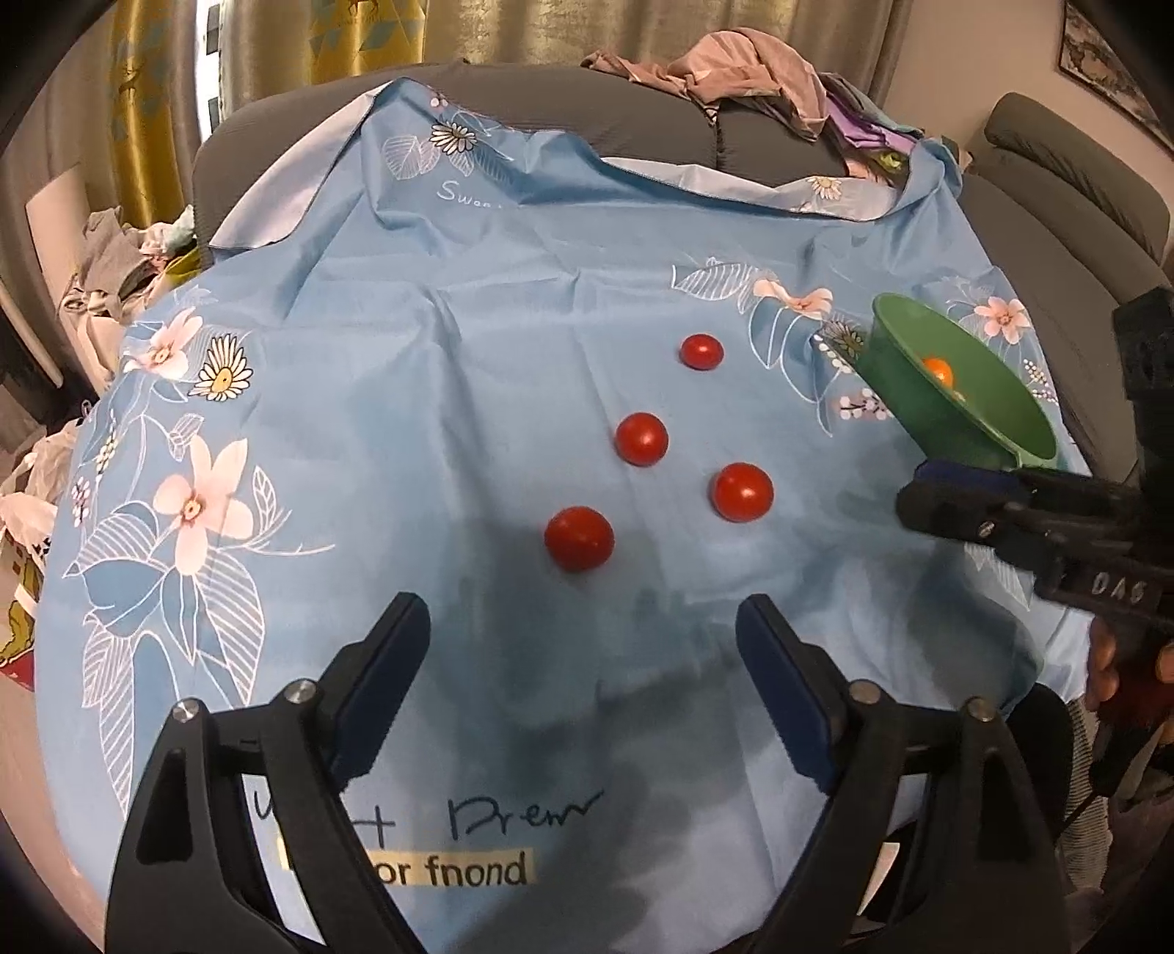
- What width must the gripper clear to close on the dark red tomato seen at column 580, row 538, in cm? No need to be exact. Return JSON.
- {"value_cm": 3}
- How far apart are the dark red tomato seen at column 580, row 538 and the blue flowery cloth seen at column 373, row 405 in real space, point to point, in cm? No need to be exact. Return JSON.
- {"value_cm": 15}
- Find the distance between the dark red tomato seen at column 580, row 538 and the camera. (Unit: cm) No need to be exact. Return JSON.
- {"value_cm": 19}
